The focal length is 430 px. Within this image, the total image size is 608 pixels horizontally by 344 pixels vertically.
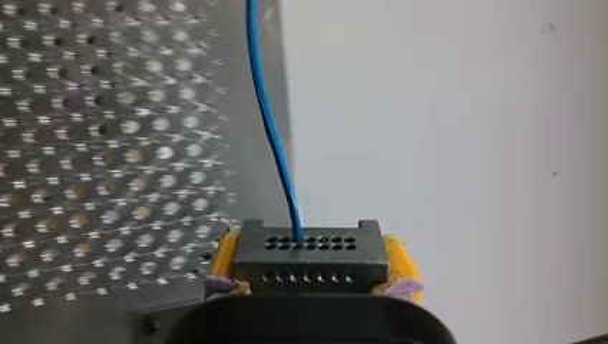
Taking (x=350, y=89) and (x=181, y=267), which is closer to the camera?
(x=181, y=267)

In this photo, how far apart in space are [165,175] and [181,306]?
95mm

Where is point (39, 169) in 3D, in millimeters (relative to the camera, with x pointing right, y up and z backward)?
(-175, 9, -286)

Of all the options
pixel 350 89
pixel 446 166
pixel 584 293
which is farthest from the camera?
pixel 584 293

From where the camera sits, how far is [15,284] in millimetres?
287

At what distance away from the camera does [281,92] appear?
32.1cm

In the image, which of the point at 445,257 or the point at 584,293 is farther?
the point at 584,293

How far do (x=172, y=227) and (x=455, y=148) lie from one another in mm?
239

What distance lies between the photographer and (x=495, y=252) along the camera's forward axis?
1.290ft

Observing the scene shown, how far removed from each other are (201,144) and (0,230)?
14.0 centimetres

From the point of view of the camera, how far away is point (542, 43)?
0.383m

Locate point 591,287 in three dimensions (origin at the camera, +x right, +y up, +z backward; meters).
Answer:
(0.283, -0.102, -0.429)

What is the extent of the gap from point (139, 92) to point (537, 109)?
0.334m

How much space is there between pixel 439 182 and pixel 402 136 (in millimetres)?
53

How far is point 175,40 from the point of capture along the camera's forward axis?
30.0cm

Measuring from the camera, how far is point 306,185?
337mm

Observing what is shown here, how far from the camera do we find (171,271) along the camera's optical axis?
311 mm

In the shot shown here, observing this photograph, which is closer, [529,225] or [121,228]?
[121,228]

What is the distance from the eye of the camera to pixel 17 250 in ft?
0.937

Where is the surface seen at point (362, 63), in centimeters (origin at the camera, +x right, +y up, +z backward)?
(4.4, 9.5, -33.9)

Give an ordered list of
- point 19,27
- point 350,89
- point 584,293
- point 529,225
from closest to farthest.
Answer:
point 19,27 → point 350,89 → point 529,225 → point 584,293

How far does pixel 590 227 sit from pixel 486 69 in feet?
0.625

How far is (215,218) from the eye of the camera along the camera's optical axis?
0.316 metres
